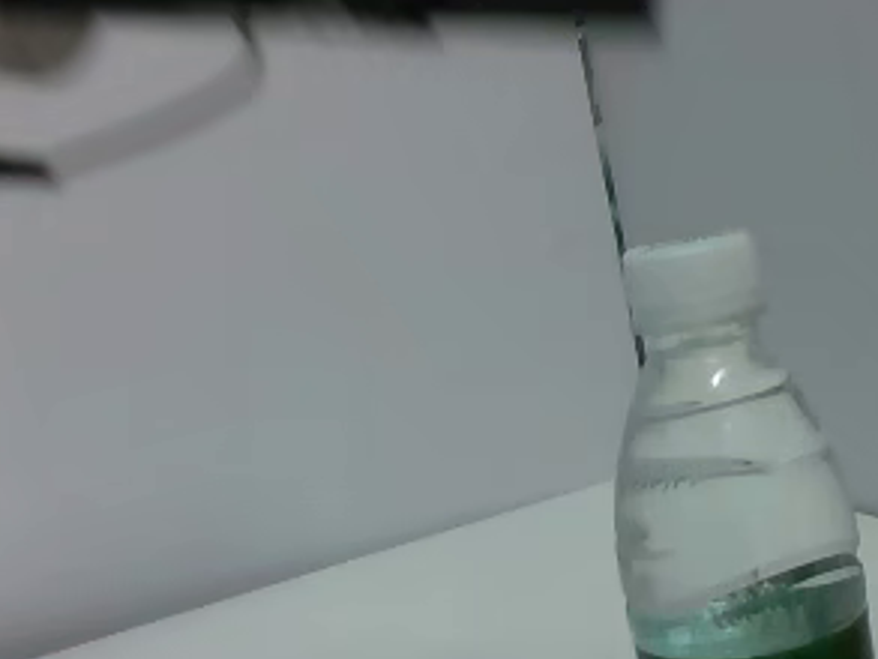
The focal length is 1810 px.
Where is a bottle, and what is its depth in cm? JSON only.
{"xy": [738, 540], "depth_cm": 42.9}
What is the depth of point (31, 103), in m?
0.80
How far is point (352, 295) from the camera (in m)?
0.89
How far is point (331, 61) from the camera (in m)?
0.86
